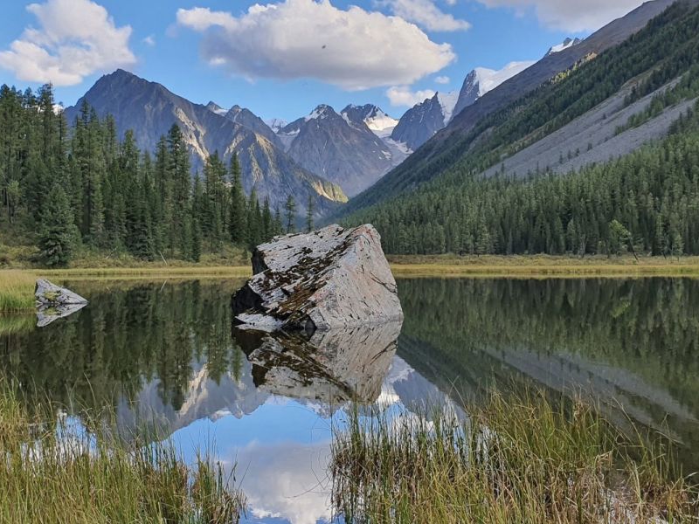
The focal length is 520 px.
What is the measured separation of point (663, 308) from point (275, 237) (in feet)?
75.9

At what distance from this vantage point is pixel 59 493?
5.56m

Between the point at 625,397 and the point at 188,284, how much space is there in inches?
1787

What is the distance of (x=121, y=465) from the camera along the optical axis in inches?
240

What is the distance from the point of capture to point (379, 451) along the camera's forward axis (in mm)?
7614

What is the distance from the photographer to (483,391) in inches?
481

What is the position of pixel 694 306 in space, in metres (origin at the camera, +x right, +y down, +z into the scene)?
(19.82, 2.54, 29.89)

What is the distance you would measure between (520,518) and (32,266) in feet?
248

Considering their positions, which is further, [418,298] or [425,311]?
[418,298]

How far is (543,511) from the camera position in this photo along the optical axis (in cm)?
514

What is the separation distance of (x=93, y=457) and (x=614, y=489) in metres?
6.84

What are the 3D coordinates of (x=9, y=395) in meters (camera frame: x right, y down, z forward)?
(-7.14, 2.80, 10.75)

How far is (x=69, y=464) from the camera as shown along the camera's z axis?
21.1ft

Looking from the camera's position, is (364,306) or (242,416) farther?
(364,306)

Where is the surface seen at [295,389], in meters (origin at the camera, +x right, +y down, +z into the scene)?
(-1.30, 3.10, 12.46)

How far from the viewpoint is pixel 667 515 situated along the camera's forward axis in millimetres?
6081

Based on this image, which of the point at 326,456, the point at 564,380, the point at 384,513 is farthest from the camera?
the point at 564,380

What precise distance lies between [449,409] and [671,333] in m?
14.7

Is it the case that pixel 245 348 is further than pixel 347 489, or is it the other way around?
pixel 245 348

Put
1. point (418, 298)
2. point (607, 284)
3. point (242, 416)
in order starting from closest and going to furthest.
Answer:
point (242, 416), point (418, 298), point (607, 284)

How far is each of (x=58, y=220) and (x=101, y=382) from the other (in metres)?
64.9

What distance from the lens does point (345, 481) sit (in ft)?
24.0

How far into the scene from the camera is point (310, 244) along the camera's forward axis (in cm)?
2987
